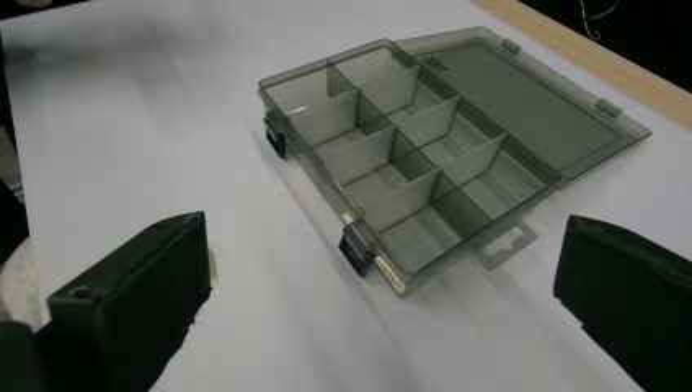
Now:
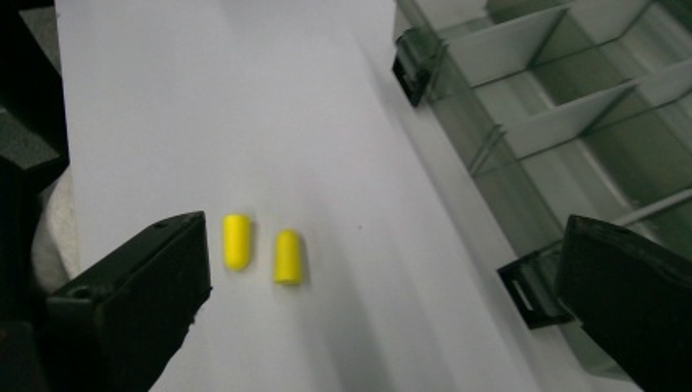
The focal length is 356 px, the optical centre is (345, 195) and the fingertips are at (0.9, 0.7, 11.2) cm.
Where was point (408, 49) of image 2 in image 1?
[270, 123]
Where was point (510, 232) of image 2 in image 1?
[343, 218]
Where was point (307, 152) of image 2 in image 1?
[212, 197]
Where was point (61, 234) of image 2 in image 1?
[12, 300]
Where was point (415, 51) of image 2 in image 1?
[273, 124]
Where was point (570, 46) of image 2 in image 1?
[373, 112]
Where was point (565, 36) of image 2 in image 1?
[367, 106]
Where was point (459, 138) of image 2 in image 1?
[310, 172]
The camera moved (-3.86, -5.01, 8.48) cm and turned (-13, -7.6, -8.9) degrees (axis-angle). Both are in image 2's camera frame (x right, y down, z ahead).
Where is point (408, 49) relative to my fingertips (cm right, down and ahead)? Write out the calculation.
Same point in image 1: (270, 123)
Lens distortion: small
Corrected for the turn = (270, 123) rotated by (13, 7.6, 8.9) degrees = (334, 28)
Parallax in x = 334 − 408 = -74 px
Pixels from centre = 334 − 345 = -11 px
Depth = (focal length × move right − pixels from centre × move ahead) ÷ parallax = (356 × (-3.86) − (-11) × 8.48) ÷ (-74) = (-1374.16 − (-93.28)) ÷ (-74) = -1280.88 ÷ (-74) = 17.3 cm
Right of the camera = (x − centre x) × depth ÷ focal length = (408 − 345) × 17.3 ÷ 356 = 3.1 cm
Down from the camera = (y − centre y) × depth ÷ focal length = (49 − 195) × 17.3 ÷ 356 = -7.1 cm
From the fingertips = (right, down, depth) − fingertips = (3.1, -7.1, 17.3) − (0.9, 0.7, 11.2) = (2.2, -7.8, 6.1) cm
If I closed now, would that point be between the fingertips? no
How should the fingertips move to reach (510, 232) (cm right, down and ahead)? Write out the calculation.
Same point in image 1: (343, 218)
Lens distortion: small
Corrected for the turn = (343, 218) rotated by (13, 7.6, 8.9) degrees = (393, 140)
Parallax in x = 393 − 510 = -117 px
Pixels from centre = 393 − 345 = 48 px
Depth = (focal length × move right − pixels from centre × move ahead) ÷ parallax = (356 × (-3.86) − 48 × 8.48) ÷ (-117) = (-1374.16 − 407.04) ÷ (-117) = -1781.2 ÷ (-117) = 15.2 cm
Right of the camera = (x − centre x) × depth ÷ focal length = (510 − 345) × 15.2 ÷ 356 = 7.0 cm
Down from the camera = (y − centre y) × depth ÷ focal length = (232 − 195) × 15.2 ÷ 356 = 1.6 cm
From the fingertips = (right, down, depth) − fingertips = (7.0, 1.6, 15.2) − (0.9, 0.7, 11.2) = (6.1, 0.9, 4.0) cm
If I closed now, would that point be between the fingertips? no
